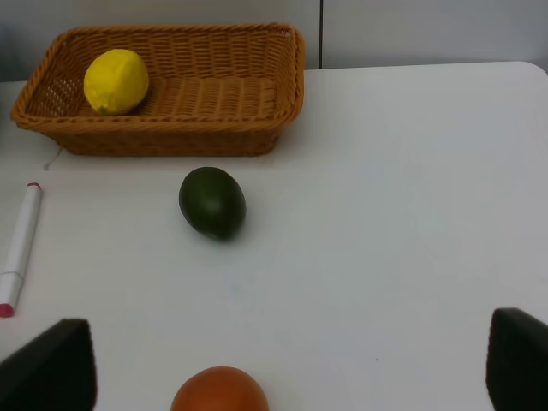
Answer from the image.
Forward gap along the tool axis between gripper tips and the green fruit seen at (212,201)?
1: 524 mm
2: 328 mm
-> 2
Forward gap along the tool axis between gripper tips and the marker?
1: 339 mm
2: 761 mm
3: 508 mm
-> 1
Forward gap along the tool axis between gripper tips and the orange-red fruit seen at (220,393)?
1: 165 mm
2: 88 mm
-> 1
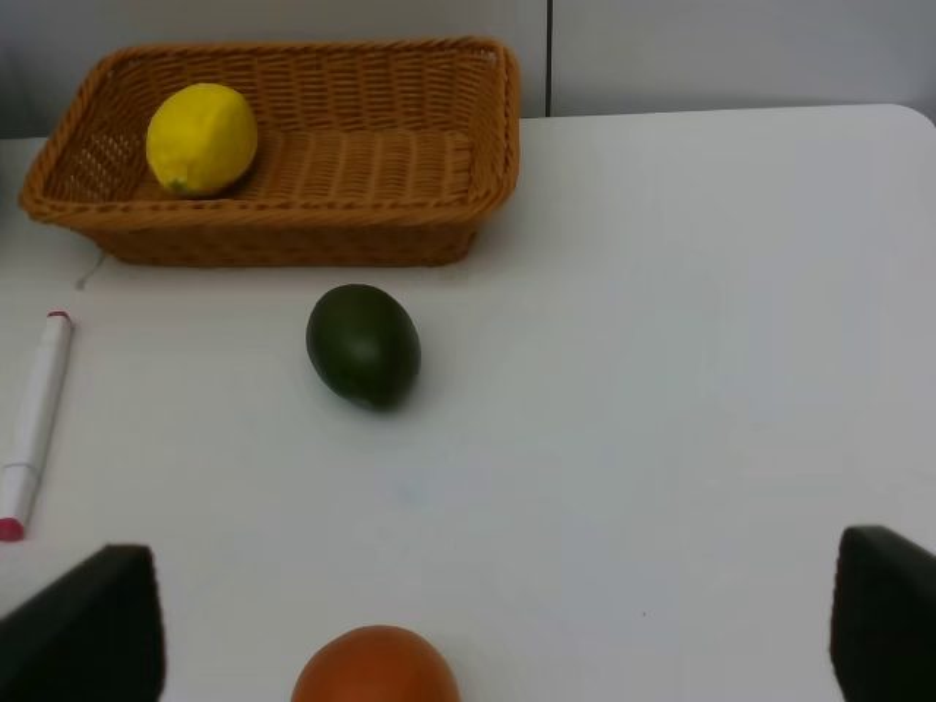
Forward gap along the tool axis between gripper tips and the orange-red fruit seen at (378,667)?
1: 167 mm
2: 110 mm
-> 1
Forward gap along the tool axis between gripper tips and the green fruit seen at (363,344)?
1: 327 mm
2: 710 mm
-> 1
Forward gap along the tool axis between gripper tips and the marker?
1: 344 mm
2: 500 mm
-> 1
